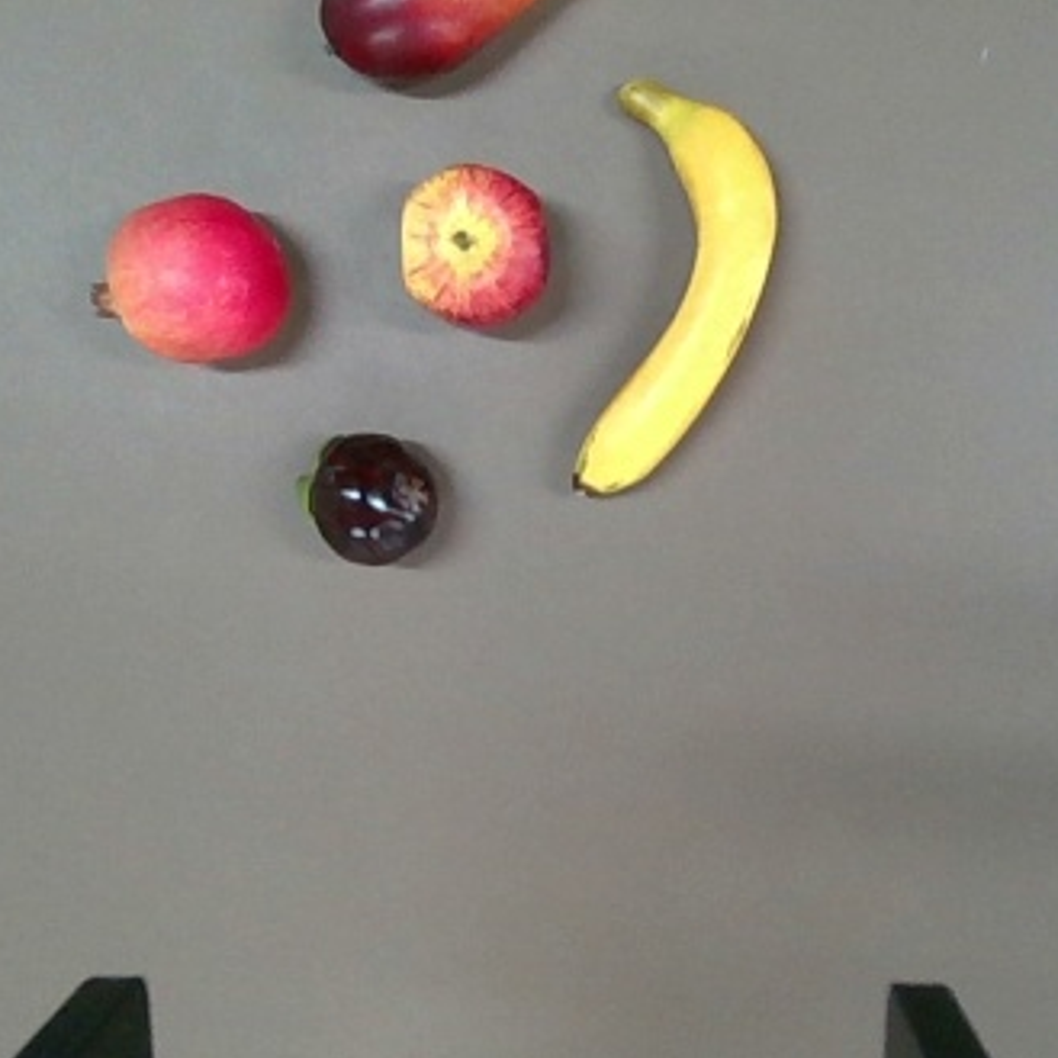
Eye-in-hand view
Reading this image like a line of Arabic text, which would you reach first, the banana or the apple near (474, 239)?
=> The banana
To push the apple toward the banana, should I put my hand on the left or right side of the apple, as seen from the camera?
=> Left
